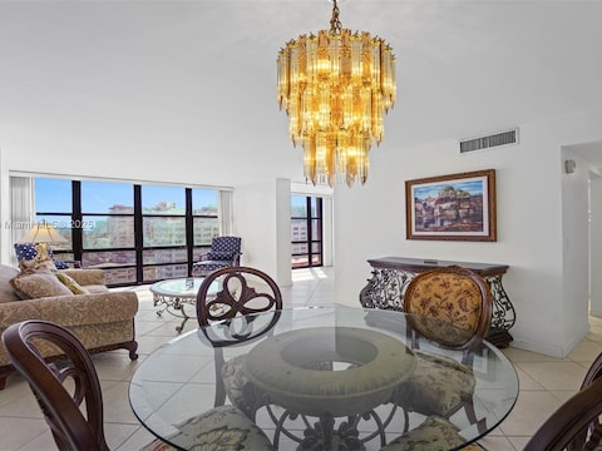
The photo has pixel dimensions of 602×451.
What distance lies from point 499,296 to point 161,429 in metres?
3.12

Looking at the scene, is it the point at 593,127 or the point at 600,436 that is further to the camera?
the point at 593,127

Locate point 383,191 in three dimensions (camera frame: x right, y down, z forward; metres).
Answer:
(1.09, -0.45, 4.64)

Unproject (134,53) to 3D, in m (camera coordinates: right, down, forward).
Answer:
(-0.93, -0.98, 2.13)

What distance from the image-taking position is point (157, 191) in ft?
25.6

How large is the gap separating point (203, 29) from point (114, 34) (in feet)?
1.55

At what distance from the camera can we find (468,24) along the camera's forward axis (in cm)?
169

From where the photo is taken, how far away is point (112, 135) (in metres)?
3.95

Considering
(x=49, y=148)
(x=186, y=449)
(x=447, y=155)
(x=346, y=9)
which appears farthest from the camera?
(x=49, y=148)

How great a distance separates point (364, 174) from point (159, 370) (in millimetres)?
1364

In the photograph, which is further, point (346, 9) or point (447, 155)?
point (447, 155)

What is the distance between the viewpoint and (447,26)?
67.6 inches

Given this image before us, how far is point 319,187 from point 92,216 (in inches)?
184

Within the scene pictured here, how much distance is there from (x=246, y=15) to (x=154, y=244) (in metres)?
6.76

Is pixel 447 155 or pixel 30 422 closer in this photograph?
pixel 30 422

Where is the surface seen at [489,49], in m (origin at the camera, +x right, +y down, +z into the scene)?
(1.06, -0.98, 1.91)

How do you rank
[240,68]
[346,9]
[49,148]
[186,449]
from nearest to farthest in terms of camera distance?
1. [186,449]
2. [346,9]
3. [240,68]
4. [49,148]

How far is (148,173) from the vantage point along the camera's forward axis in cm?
643

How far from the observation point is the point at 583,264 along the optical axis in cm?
346

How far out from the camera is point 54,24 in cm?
187

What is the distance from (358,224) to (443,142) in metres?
1.61

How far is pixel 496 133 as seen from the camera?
11.3 ft

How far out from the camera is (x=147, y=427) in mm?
1125
